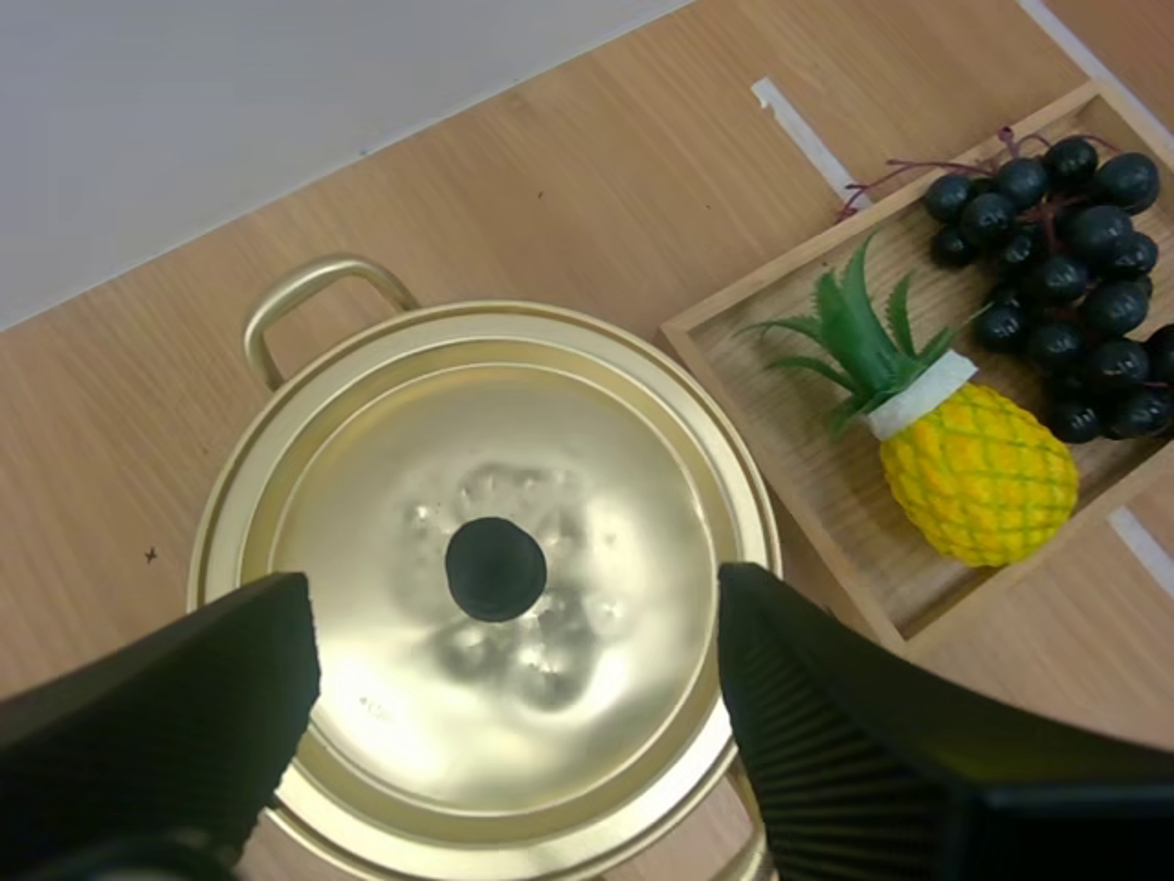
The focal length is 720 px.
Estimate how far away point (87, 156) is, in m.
0.250
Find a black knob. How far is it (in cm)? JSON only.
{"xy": [494, 568], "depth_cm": 18.4}
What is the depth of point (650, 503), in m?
0.221
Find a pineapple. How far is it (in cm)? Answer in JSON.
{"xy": [962, 467], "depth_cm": 24.4}
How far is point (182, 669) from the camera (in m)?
0.084
